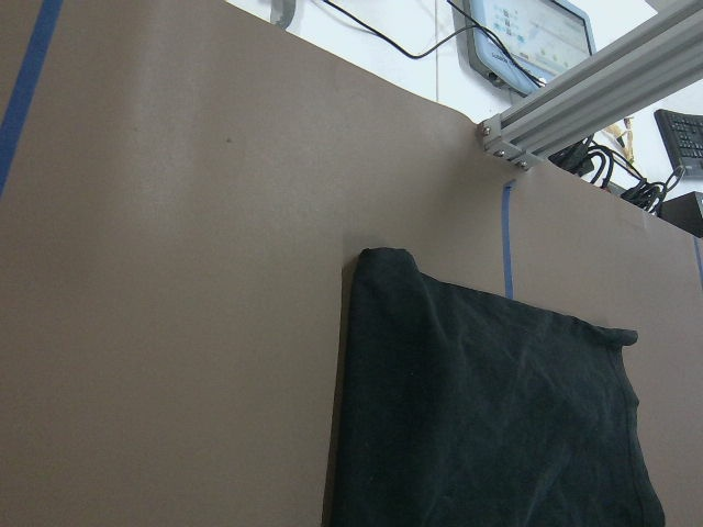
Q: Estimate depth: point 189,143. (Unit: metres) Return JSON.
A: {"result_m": 0.338}
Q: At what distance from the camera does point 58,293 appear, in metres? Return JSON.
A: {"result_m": 0.273}
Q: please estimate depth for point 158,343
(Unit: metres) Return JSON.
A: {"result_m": 0.294}
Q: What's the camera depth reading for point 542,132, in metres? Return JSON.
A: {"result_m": 0.471}
